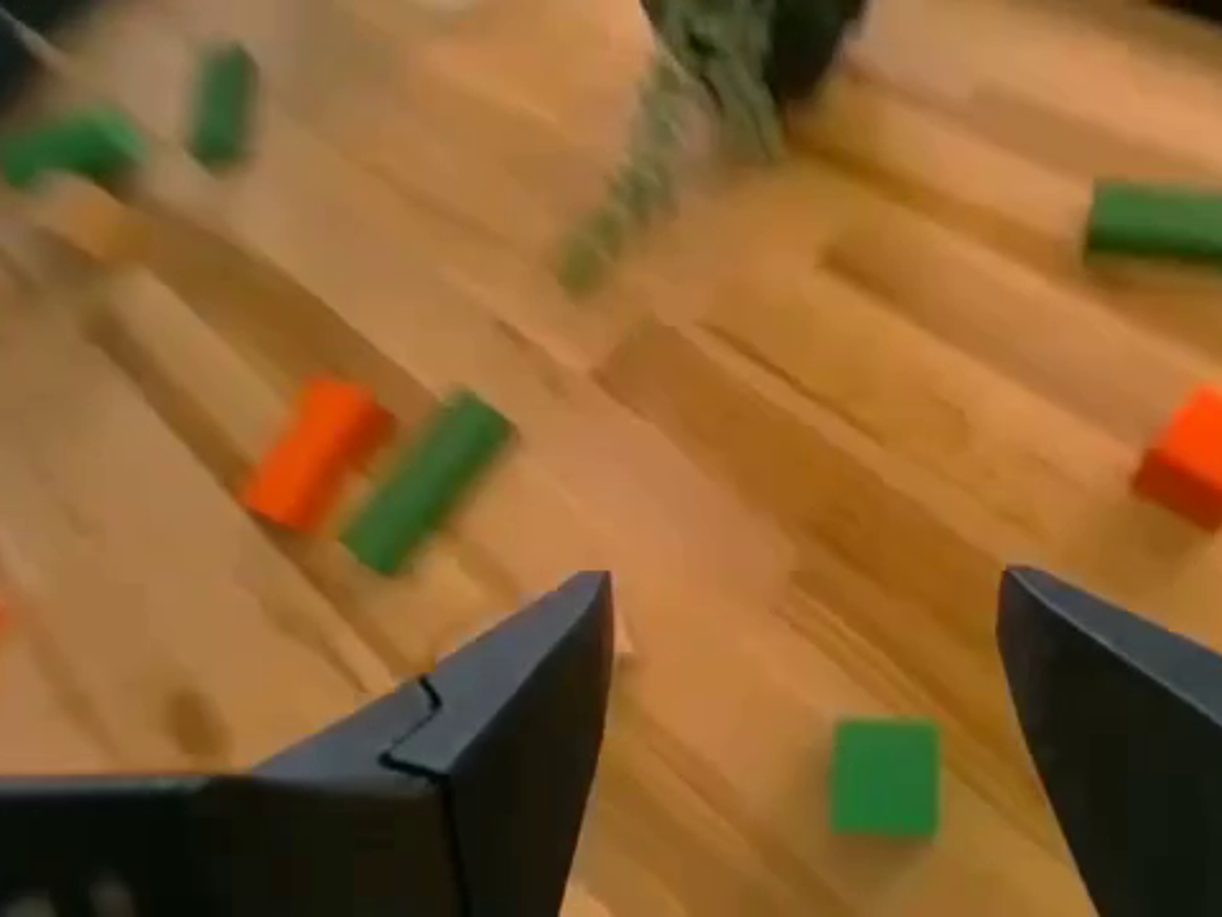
in the photo, does the green cube at (887, 750) have to go down or up to get to the green bar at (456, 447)?
A. up
B. down

A.

To head to the green cube at (887, 750), should the red-orange cube at (1210, 462) move down or up in the image?
A. up
B. down

B.

If the robot picked up the green cube at (887, 750), would it need to carry it left or right to reach the red-orange cube at (1210, 462)?
A. left
B. right

B.

